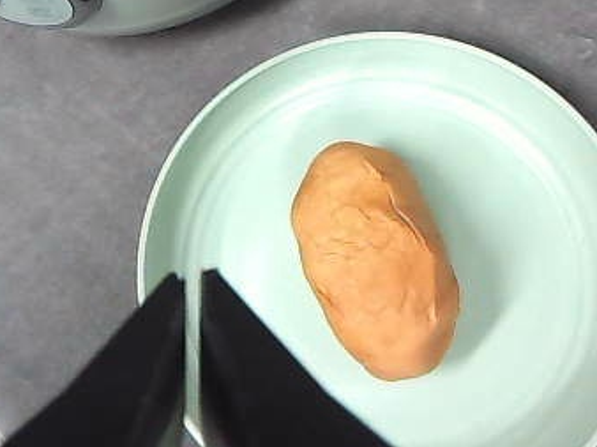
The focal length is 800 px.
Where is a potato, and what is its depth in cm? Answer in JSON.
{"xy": [377, 257], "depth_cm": 29.8}
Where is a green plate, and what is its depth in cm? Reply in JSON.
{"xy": [530, 126], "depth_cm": 33.1}
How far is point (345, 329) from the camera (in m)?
0.304
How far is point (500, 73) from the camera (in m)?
0.334
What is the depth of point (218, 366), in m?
0.095
